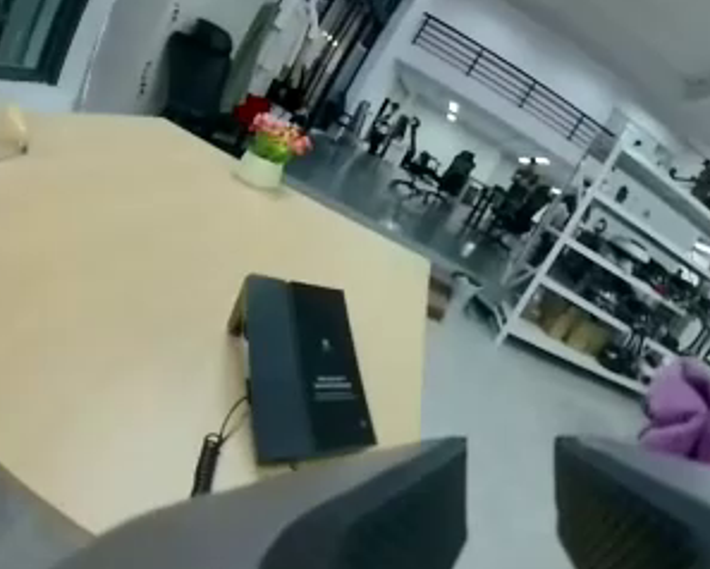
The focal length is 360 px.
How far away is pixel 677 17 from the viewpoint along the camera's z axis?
1367mm

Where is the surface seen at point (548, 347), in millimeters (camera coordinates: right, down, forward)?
(1465, 523, 2506)

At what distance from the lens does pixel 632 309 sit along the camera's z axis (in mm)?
2287

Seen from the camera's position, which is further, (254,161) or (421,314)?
(254,161)

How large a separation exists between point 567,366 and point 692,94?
2607 millimetres

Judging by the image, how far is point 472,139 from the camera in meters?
4.550

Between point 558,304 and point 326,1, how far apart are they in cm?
435.2

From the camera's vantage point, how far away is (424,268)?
994mm

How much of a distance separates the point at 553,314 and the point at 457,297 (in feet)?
2.630

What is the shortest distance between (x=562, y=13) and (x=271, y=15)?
7.806ft

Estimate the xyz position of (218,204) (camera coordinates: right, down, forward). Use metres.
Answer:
(-0.283, -0.158, 0.771)

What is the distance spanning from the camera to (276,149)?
0.935 meters

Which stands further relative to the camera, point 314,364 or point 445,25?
point 445,25

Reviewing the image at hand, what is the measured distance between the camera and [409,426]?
417mm

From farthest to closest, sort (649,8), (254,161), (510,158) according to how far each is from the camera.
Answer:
(510,158) → (649,8) → (254,161)

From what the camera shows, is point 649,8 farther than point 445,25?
No

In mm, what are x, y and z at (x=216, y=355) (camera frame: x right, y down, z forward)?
(-151, 75, 410)

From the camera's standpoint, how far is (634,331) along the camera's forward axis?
2.213 meters

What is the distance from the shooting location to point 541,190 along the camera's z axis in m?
3.863

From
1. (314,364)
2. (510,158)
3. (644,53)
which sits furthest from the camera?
(510,158)

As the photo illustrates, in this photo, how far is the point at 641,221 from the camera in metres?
1.975

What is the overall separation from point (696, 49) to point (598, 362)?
2.673 m

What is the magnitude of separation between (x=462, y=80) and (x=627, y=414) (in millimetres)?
4343
